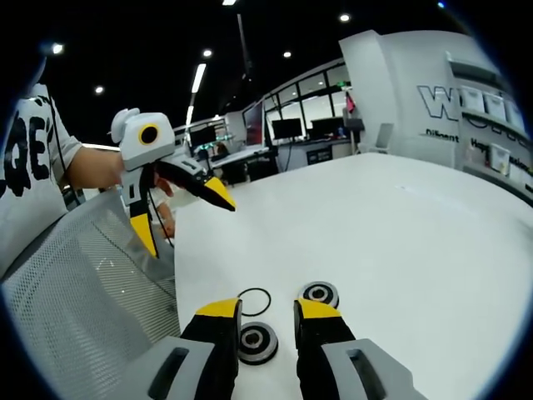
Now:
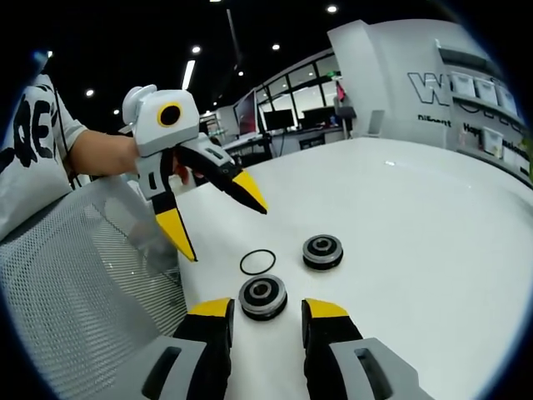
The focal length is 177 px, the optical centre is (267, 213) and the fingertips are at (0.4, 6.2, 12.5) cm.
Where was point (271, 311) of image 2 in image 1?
[263, 358]
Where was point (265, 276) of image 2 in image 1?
[258, 323]
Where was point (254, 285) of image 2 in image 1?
[246, 333]
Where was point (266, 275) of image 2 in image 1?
[259, 321]
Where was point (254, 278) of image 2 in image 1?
[247, 324]
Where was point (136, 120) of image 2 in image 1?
[121, 139]
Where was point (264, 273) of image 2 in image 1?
[258, 317]
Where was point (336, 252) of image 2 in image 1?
[332, 301]
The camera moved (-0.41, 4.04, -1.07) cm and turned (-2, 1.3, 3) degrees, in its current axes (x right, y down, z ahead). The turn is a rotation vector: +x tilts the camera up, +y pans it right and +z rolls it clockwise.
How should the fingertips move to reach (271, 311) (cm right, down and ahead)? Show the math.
Same point in image 1: (263, 358)
Lens distortion: too large to triangulate
Depth by eye ≈ 12.6 cm
Right of the camera ≈ 0.3 cm
Down from the camera ≈ 7.8 cm
Offset = (right, down, depth) - fingertips = (0.3, 7.8, 12.6) - (0.4, 6.2, 12.5) = (-0.1, 1.6, 0.1) cm
If I closed now, would that point be between the fingertips? maybe
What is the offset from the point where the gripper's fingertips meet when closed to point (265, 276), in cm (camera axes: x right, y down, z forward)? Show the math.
Same point in image 1: (258, 323)
Lens distortion: too large to triangulate
Depth by eye ≈ 15.7 cm
Right of the camera ≈ -0.2 cm
Down from the camera ≈ 5.9 cm
Offset = (right, down, depth) - fingertips = (-0.2, 5.9, 15.7) - (0.4, 6.2, 12.5) = (-0.6, -0.3, 3.2) cm
If I closed now, would that point be between the fingertips? no
